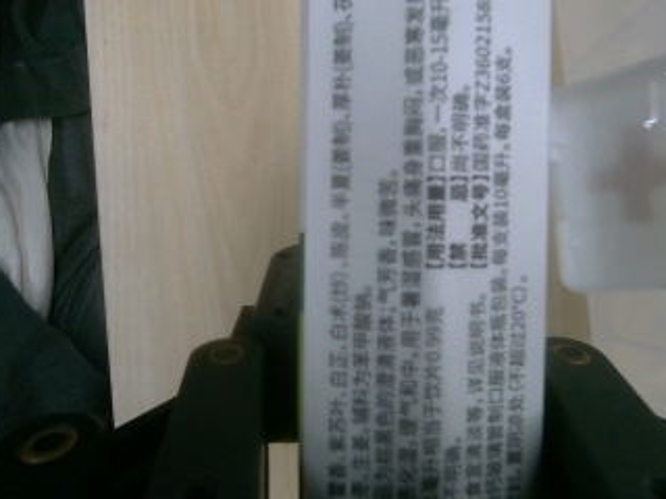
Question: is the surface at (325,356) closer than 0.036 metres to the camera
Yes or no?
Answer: no

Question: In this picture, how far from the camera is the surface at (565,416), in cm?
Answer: about 6.2 centimetres

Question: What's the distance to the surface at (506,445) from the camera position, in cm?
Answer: about 6.5 centimetres

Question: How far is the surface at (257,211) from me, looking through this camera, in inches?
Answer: about 8.1 inches

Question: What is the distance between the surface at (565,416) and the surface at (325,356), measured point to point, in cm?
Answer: about 3.4 centimetres

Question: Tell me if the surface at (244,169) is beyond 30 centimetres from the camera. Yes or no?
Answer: no

